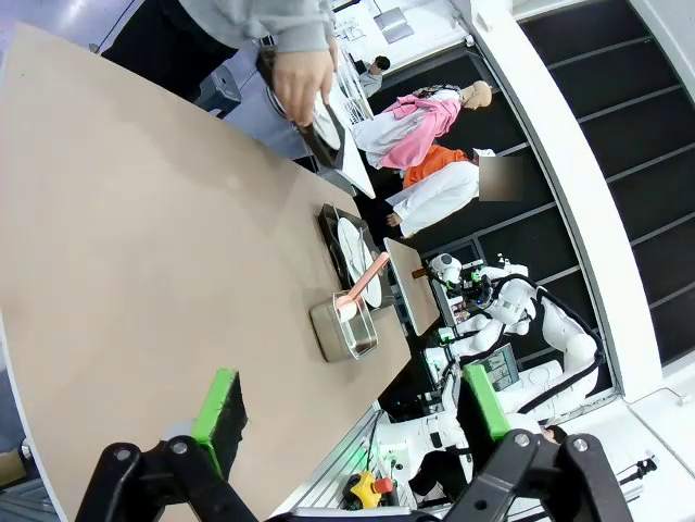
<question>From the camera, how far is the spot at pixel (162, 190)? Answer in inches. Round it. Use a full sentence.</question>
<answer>The camera sees the spot at pixel (162, 190) at a depth of 17 inches.</answer>
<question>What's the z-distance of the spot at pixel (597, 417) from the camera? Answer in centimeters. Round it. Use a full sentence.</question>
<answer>The range from the camera to the spot at pixel (597, 417) is 352 centimeters.</answer>
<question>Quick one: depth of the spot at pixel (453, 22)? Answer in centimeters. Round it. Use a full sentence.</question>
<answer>The spot at pixel (453, 22) lies at roughly 426 centimeters from the camera.</answer>
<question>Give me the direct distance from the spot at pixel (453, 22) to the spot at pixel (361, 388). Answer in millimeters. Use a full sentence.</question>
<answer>The distance from the spot at pixel (453, 22) to the spot at pixel (361, 388) is 5029 millimeters.</answer>
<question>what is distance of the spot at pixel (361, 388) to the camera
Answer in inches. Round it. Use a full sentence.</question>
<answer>In camera coordinates, the spot at pixel (361, 388) has a depth of 31 inches.</answer>
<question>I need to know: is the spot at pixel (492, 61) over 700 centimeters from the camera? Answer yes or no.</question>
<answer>no</answer>
